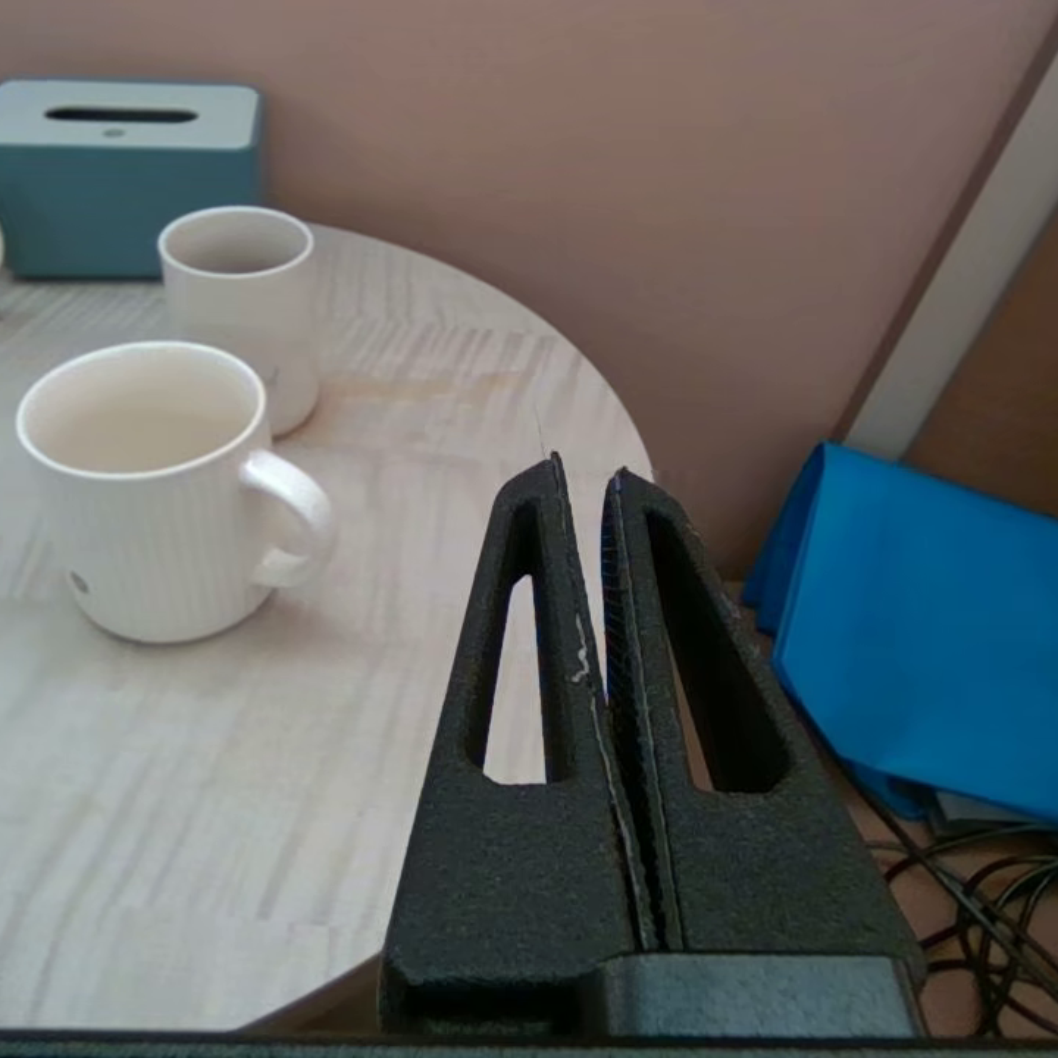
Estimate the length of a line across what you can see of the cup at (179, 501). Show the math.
Real size ≈ 12.4 cm
Edges: (107, 347), (237, 625)
Size in pixels = √((237 − 107)² + (625 − 347)²) = 307 px
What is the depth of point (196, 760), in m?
0.354
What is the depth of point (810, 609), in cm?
66.4
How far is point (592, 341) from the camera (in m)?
0.773
